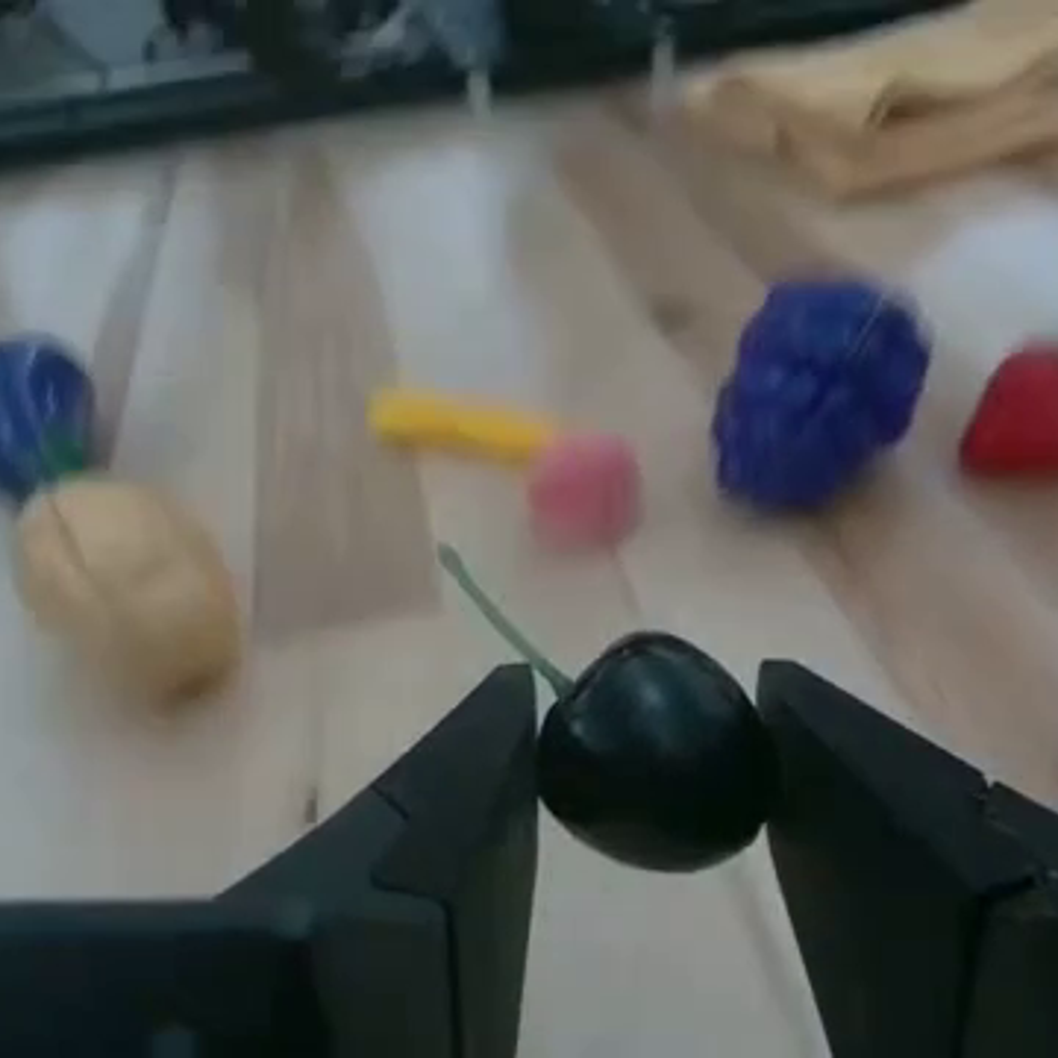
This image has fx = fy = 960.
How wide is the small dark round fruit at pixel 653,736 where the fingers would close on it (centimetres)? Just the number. 2.3
